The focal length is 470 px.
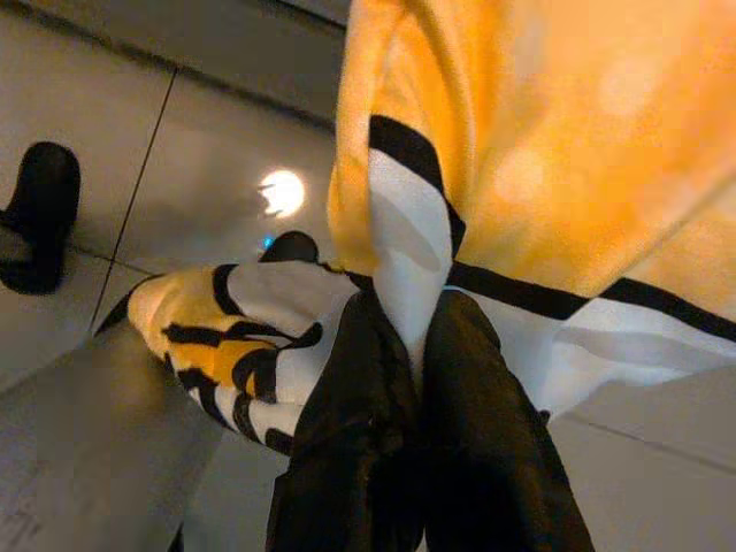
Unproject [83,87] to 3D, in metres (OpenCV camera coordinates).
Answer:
(-0.343, -0.223, 0.561)

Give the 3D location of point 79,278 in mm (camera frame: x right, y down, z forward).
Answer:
(-360, 8, 583)

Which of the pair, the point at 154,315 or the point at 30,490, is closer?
the point at 30,490

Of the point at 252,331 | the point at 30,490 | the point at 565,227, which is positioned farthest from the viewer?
the point at 252,331

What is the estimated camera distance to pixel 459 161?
0.082 meters

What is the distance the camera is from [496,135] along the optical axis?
87 millimetres

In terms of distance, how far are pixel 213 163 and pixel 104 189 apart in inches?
5.42

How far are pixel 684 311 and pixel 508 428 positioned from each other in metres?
0.078

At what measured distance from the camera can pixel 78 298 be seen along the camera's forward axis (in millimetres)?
583

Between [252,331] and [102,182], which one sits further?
[102,182]

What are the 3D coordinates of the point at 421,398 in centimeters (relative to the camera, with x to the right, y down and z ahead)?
(0.8, 1.9, 7.0)

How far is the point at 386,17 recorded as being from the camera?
0.071 meters

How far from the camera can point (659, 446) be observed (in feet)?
2.212

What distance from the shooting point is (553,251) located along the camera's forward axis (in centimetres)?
9.8

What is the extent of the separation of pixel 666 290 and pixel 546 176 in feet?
0.148

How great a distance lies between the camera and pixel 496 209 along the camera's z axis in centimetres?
9.2

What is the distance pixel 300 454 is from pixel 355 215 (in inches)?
1.49

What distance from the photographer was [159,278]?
182 mm

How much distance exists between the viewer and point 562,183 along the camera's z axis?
9.3 centimetres

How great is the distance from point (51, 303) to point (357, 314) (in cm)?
64.1

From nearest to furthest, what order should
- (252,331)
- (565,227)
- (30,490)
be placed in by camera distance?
(565,227) < (30,490) < (252,331)

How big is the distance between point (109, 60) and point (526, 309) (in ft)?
2.061

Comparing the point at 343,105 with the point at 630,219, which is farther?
the point at 630,219
